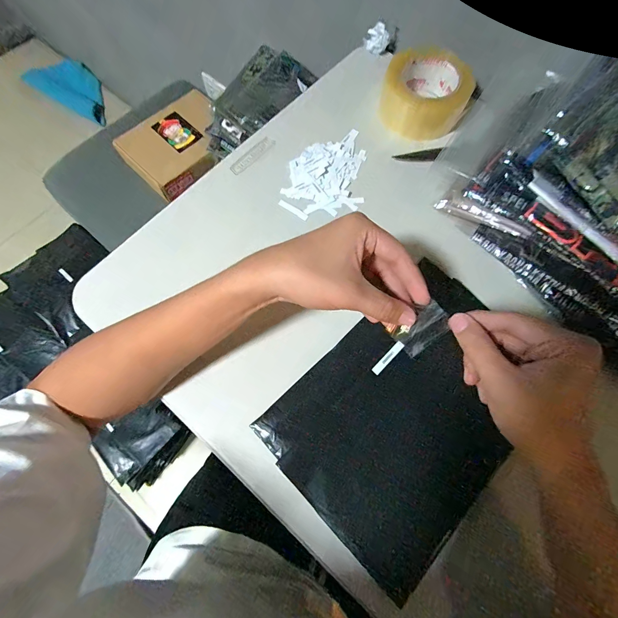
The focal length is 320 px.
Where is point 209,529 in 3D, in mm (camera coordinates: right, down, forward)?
(-141, 313, 450)

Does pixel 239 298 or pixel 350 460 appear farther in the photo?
pixel 350 460

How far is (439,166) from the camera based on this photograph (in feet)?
1.419

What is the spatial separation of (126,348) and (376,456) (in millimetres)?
254

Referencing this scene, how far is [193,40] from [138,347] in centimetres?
188.7

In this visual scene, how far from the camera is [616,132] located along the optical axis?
26.7cm

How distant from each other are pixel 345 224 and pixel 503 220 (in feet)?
0.708

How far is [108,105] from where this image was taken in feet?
5.395

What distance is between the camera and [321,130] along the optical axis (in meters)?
0.447

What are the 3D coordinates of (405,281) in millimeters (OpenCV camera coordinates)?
(80, -23, 264)

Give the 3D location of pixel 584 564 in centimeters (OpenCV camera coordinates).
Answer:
(22.2, 20.6, 25.6)

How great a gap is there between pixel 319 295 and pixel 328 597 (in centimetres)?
41.2

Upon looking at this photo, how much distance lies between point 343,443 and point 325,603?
247mm

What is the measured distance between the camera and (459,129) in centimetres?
43.0

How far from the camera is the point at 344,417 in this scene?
321mm

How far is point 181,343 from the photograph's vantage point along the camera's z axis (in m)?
0.278

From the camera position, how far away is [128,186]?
103.8cm

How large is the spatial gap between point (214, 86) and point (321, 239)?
3.124ft

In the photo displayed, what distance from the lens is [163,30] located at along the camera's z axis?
149.6 cm

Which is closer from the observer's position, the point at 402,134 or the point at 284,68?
the point at 402,134

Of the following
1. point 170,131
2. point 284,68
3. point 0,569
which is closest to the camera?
point 0,569

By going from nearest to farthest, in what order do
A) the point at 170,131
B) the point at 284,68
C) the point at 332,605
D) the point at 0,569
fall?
the point at 0,569, the point at 332,605, the point at 284,68, the point at 170,131
